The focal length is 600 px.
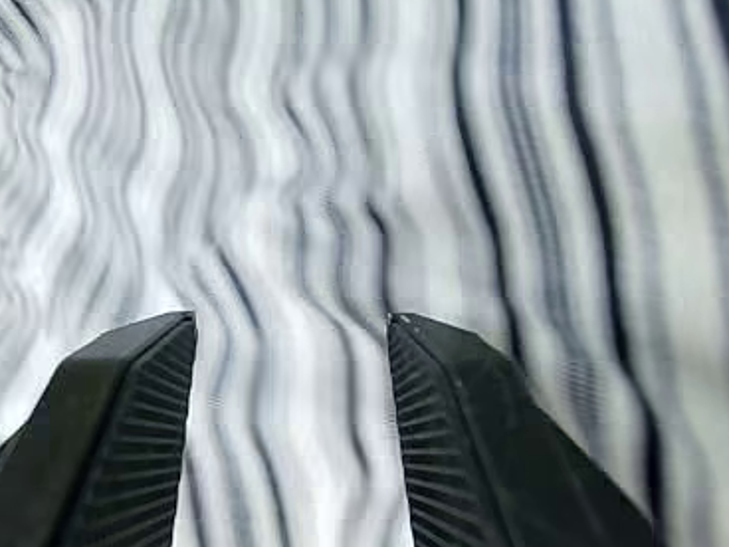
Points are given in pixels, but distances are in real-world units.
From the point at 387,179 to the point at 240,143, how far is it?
0.049 m

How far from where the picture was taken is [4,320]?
21.4cm

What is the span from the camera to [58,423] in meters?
0.062

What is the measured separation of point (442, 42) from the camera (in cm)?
13.2

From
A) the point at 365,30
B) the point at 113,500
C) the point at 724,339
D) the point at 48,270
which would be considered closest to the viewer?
the point at 113,500

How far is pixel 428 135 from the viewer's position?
0.131 meters

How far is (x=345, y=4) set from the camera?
0.146 m

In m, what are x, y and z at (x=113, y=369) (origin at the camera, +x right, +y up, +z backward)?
(-0.030, -0.012, -0.069)

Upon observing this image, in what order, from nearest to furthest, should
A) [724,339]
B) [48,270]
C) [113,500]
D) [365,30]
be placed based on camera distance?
1. [113,500]
2. [724,339]
3. [365,30]
4. [48,270]

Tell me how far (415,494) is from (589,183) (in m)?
0.065

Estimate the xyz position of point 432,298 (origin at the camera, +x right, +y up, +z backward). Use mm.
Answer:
(14, -5, -130)

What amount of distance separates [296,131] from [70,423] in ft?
0.349

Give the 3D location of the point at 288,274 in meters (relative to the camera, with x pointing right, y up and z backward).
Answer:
(-0.019, 0.000, -0.148)

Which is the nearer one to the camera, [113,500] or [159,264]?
[113,500]

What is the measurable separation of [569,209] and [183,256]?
0.344 feet

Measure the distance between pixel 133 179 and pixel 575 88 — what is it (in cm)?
13.1

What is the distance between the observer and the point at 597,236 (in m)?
0.113

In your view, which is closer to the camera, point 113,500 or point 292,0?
point 113,500

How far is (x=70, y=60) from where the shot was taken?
0.671 feet

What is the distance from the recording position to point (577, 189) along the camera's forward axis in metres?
0.115

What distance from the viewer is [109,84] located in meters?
0.194

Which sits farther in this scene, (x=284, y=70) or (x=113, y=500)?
(x=284, y=70)

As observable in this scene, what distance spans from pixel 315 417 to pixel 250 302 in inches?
1.36
